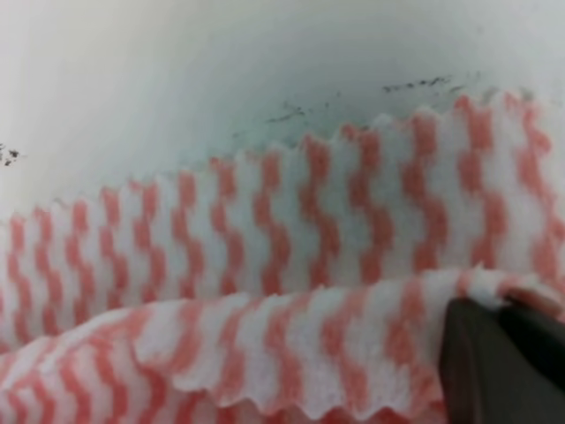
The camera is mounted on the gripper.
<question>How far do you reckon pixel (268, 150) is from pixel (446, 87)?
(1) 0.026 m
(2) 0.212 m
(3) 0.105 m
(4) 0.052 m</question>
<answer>(4) 0.052 m</answer>
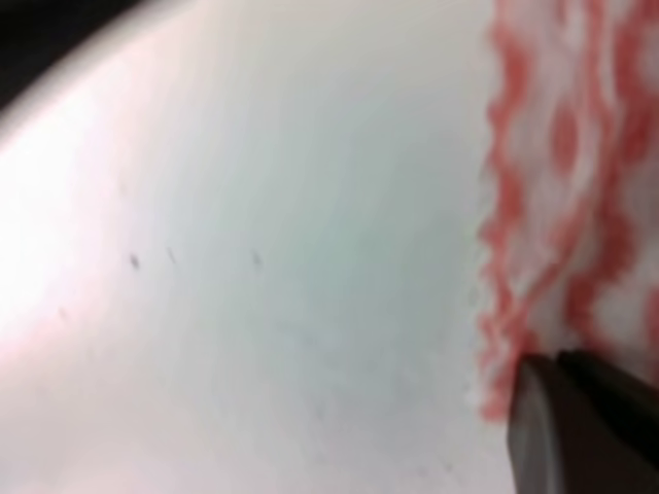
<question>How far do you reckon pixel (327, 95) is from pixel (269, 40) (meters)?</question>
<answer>0.019 m.</answer>
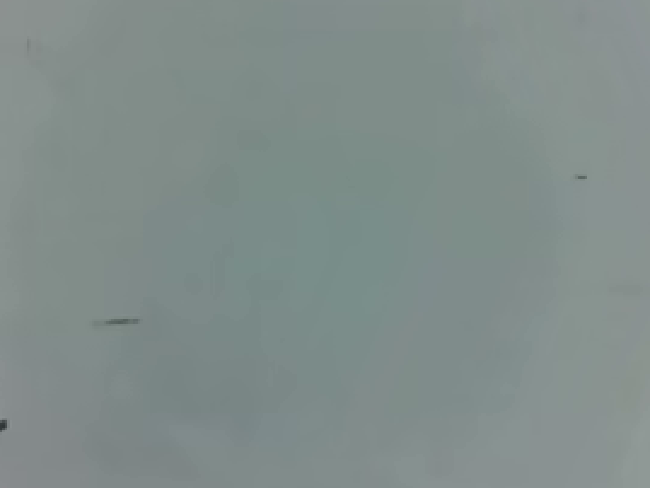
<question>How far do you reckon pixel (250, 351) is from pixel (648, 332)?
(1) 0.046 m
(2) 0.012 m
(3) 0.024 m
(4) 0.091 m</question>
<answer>(4) 0.091 m</answer>
